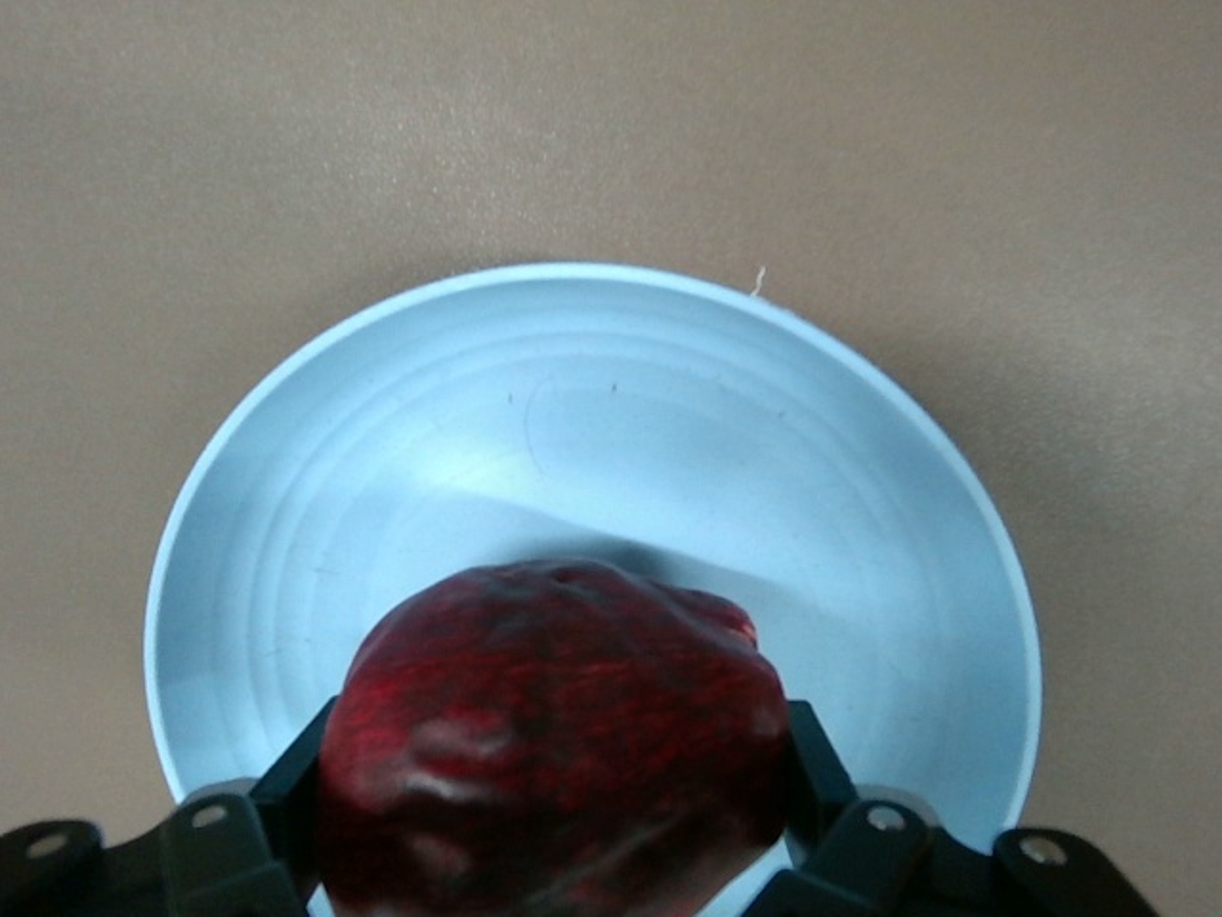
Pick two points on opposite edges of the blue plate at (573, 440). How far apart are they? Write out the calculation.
Physical span: about 17.9 cm
Opposite edges: (169, 519), (1022, 571)
Apparent span = sqrt((1022 - 169)^2 + (571 - 519)^2) = 855 px
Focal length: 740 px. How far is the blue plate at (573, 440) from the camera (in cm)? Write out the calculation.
Depth = focal length * physical span / apparent span = 740 * 17.9 / 855 = 15.5 cm
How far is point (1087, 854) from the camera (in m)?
0.097
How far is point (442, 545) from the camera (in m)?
0.179
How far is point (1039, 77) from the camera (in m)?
0.154
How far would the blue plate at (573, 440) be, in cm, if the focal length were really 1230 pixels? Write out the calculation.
Depth = focal length * physical span / apparent span = 1230 * 17.9 / 855 = 25.8 cm
